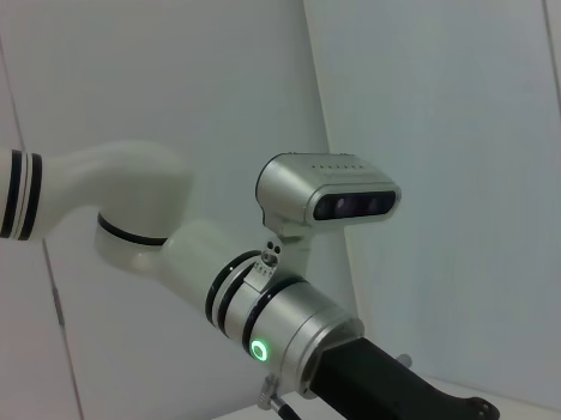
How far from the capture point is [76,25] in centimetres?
86.6

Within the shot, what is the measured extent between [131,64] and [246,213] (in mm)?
231

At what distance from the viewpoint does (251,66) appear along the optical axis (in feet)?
3.120

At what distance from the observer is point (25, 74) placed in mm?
841

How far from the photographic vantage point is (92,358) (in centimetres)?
85.3

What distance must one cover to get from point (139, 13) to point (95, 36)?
0.062m

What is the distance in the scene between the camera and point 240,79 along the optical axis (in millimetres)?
947

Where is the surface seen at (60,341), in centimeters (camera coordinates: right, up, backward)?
(-24.6, -14.9, -83.4)

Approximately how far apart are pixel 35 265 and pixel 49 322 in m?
0.066

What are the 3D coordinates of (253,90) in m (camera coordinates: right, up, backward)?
(-0.035, 0.156, -0.953)

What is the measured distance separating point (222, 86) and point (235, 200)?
0.146 metres

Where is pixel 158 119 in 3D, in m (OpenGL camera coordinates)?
(-0.148, 0.111, -0.904)

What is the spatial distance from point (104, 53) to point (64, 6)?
2.59 inches

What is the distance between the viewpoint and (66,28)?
0.861 metres

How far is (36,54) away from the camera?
2.780ft

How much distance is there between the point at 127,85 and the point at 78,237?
0.193 m

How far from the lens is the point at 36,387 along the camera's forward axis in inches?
31.98

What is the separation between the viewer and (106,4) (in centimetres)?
88.0
